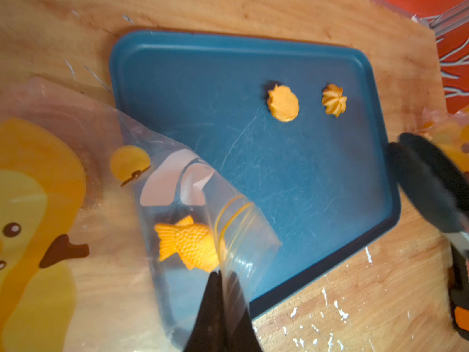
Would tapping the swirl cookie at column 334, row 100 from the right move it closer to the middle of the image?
yes
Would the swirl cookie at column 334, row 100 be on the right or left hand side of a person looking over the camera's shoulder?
right
